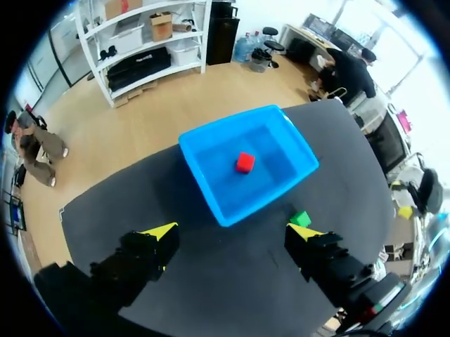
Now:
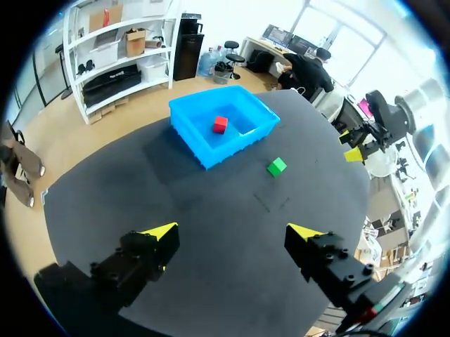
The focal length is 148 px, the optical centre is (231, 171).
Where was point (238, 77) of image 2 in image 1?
[277, 66]
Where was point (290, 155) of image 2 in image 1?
[319, 202]
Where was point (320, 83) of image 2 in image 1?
[363, 87]
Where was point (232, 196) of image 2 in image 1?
[243, 252]
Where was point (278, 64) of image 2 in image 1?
[319, 57]
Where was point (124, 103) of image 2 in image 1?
[152, 87]
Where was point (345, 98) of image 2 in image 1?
[387, 109]
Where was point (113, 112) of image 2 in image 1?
[140, 96]
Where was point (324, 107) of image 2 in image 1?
[362, 110]
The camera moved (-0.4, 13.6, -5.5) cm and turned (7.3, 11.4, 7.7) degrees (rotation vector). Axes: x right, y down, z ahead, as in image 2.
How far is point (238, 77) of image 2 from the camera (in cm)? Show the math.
In image 1: (277, 66)
Lens distortion: too large to triangulate
Depth ≈ 201.7 cm
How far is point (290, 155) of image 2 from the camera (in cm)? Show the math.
In image 1: (319, 202)
Lens distortion: too large to triangulate
Depth ≈ 40.1 cm
